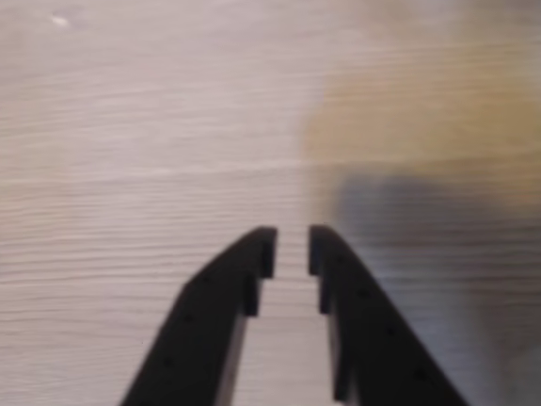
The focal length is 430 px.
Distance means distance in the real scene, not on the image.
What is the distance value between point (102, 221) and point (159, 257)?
1.05 inches

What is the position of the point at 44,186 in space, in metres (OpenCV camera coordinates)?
(-0.089, -0.006, 0.152)

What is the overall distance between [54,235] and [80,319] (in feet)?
0.136

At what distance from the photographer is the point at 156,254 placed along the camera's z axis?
159 millimetres

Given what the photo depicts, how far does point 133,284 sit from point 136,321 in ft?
0.061

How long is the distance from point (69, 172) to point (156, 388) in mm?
111

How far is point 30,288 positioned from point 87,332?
0.109 ft

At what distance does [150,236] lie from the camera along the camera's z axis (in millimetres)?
157

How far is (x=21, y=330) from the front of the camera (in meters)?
0.179

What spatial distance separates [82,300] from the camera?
0.169m

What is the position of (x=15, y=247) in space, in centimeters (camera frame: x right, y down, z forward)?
(-11.2, 2.0, 16.2)

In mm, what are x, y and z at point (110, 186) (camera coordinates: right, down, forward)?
(-59, -6, 152)

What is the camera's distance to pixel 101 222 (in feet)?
0.515

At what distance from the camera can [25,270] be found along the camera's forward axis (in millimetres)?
166

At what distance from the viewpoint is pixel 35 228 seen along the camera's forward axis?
6.22 inches

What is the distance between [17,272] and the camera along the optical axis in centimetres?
16.6

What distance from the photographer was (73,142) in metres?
0.146
